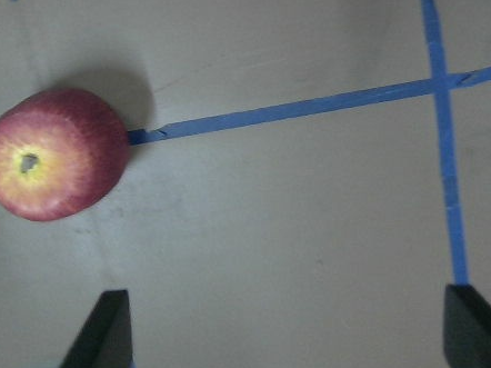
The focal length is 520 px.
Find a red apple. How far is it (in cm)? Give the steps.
Location: (57, 151)
Edges: (20, 102), (89, 206)
Apparent span = sqrt((89 - 20)^2 + (206 - 102)^2) = 125 px
Physical span ≈ 7.0 cm
Depth = focal length * physical span / apparent span = 520 * 7.0 / 125 = 29.1 cm
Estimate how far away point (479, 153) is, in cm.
33.3
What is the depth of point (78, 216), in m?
0.354
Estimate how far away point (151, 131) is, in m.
0.337
